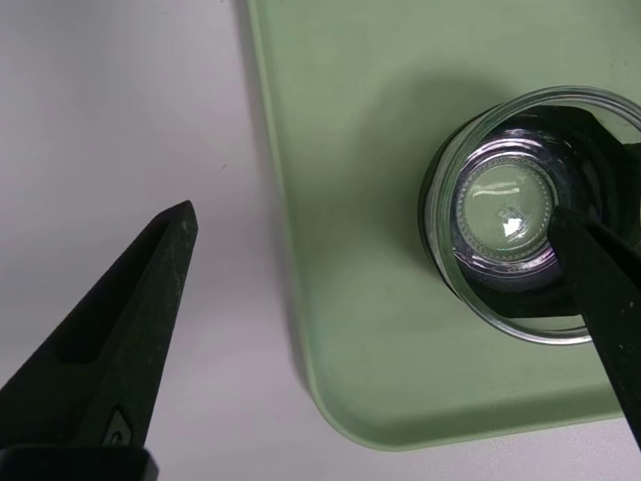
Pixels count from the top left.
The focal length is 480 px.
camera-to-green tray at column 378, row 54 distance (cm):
18
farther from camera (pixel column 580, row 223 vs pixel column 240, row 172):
pixel column 240, row 172
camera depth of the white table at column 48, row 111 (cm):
19
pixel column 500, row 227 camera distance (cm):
19
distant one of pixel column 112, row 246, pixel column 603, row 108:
pixel column 112, row 246
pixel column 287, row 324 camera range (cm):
20
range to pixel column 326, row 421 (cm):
20
